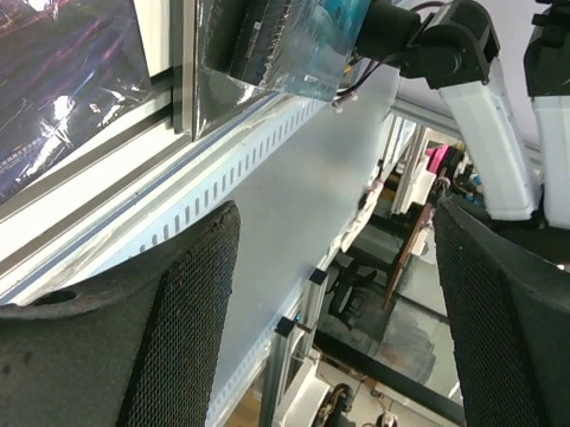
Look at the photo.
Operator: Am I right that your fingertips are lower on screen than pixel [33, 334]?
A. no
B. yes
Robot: A
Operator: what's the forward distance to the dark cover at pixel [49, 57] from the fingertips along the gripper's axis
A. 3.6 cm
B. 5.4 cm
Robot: B
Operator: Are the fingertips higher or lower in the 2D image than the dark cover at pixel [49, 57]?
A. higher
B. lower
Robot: B
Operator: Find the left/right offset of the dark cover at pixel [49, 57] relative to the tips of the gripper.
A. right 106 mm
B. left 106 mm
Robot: B
